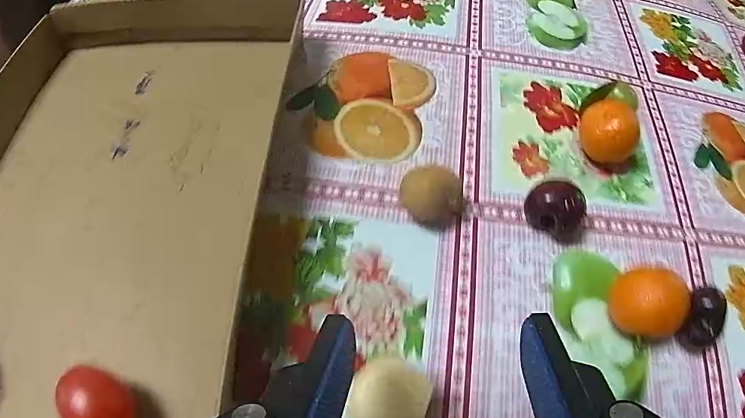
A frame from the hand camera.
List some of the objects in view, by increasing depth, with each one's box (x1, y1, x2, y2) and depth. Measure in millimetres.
1. orange fruit: [607, 266, 691, 340], 170 mm
2. dark red fruit: [524, 180, 587, 240], 203 mm
3. orange fruit: [579, 98, 640, 164], 226 mm
4. orange fruit: [304, 111, 347, 158], 235 mm
5. orange fruit: [334, 98, 422, 163], 242 mm
6. orange fruit: [387, 58, 436, 110], 264 mm
7. orange fruit: [329, 51, 392, 104], 266 mm

